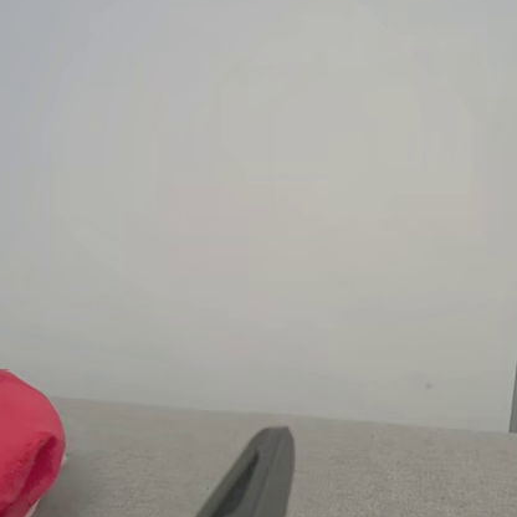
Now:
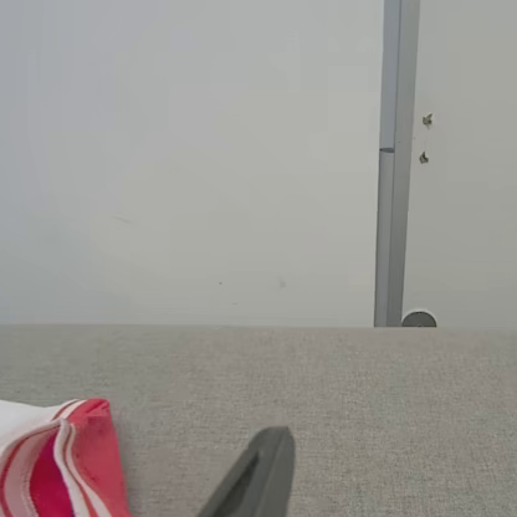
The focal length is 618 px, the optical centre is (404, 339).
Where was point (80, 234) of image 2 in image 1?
[257, 332]
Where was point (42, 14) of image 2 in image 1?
[253, 153]
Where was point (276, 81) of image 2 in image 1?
[439, 209]
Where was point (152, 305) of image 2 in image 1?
[309, 397]
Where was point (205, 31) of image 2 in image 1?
[383, 168]
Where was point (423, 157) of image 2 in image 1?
out of view
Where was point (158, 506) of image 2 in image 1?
out of view
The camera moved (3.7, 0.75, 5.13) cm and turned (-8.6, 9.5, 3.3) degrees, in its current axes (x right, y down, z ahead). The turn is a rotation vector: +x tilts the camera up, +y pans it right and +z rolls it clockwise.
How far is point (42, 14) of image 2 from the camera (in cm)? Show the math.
In image 1: (253, 153)
Lens distortion: too large to triangulate
Depth ≈ 50.9 cm
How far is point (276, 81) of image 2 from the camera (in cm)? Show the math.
In image 1: (439, 209)
Lens distortion: small
Corrected for the turn = (439, 209) rotated by (8.6, -9.5, -3.3) degrees = (325, 108)
Disparity in x = 325 - 276 = 49 px
Pixels from centre = 325 - 404 = -79 px
Depth = (focal length * move right - pixels from centre * move ahead) / disparity = (618 * 3.7 - (-79) * 5.13) / 49 = (2286.6 - (-405.27)) / 49 = 2691.87 / 49 = 54.9 cm
